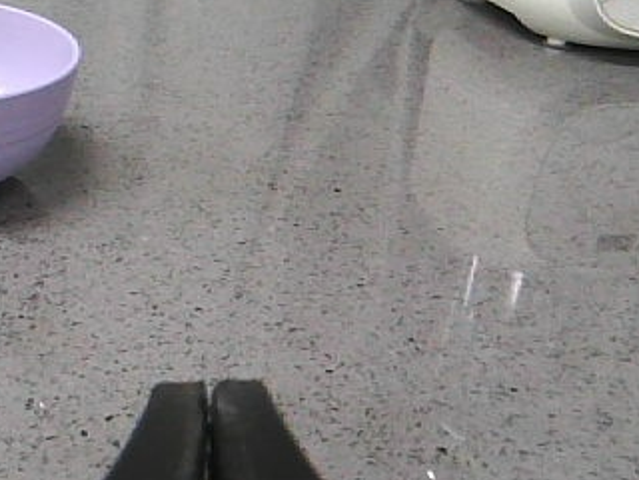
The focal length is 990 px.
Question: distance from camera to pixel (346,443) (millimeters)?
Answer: ~298 mm

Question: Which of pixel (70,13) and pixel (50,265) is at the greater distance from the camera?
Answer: pixel (70,13)

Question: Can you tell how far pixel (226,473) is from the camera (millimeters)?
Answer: ~96 mm

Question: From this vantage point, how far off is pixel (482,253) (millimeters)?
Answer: ~422 mm

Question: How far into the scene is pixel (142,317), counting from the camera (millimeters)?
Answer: ~339 mm

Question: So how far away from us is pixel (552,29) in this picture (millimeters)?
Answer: ~708 mm

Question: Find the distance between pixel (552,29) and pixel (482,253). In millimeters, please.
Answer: ~337 mm

